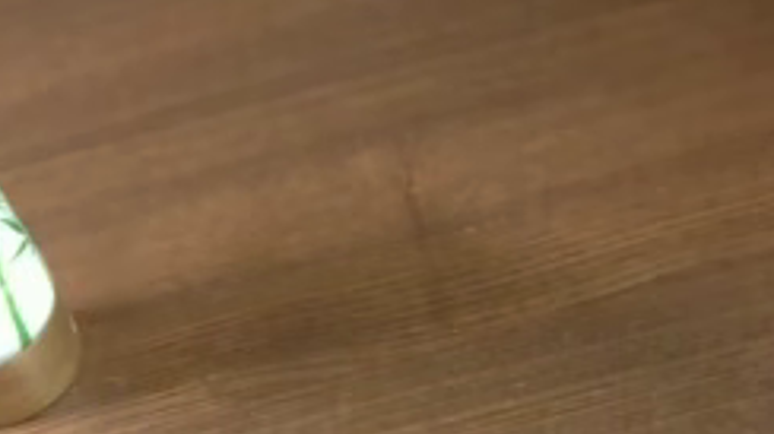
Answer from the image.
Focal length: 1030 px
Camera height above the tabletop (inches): 8.9
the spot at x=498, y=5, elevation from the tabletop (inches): 0.0
